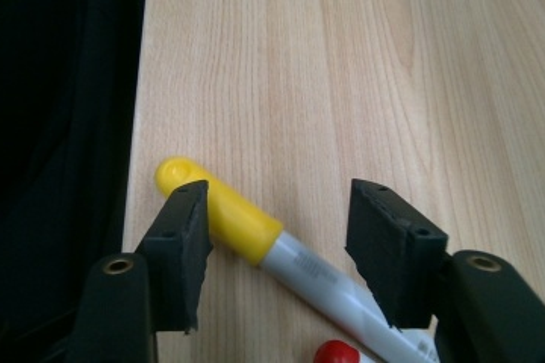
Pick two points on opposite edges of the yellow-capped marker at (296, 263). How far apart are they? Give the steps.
Actual size ~ 1.3 cm
Edges: (283, 283), (308, 248)
Size in the image = sqrt((308 - 283)**2 + (283 - 248)**2) = 43 px
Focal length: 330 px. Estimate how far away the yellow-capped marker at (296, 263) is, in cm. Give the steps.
Depth = focal length * actual size / size in the image = 330 * 1.3 / 43 = 10.0 cm
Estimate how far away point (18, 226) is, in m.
0.160
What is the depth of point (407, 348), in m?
0.093
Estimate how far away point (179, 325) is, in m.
0.067
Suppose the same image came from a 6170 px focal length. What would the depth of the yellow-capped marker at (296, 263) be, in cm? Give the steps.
Depth = focal length * actual size / size in the image = 6170 * 1.3 / 43 = 186.5 cm
